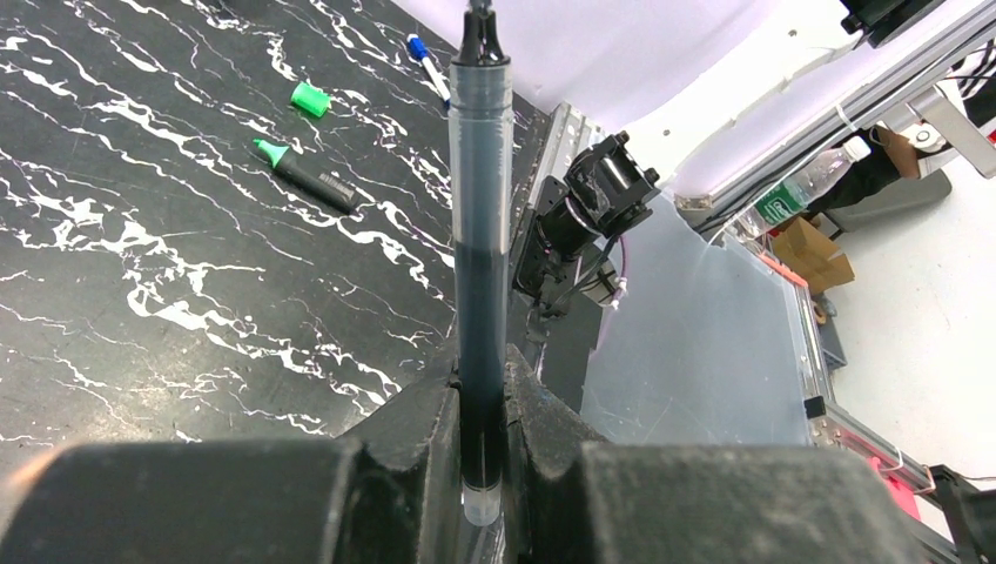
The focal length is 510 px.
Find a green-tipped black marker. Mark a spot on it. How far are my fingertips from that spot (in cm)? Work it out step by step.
Where the fingertips would meet: at (480, 347), depth ≈ 14.9 cm
Green-tipped black marker: at (309, 176), depth ≈ 44.4 cm
Forward = object depth - fingertip depth = 44.4 - 14.9 = 29.5 cm
Right of the fingertips ≈ -15.5 cm
Down from the fingertips ≈ -11.4 cm
Straight-line distance = √(forward² + right² + down²) = √(29.5² + (-15.5)² + (-11.4)²) = 35.2 cm
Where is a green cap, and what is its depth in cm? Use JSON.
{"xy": [309, 99], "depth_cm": 49.1}
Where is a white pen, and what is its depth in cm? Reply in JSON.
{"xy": [416, 47], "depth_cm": 63.7}
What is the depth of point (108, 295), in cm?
32.6
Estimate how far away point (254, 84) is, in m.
0.479
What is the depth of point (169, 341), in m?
0.332
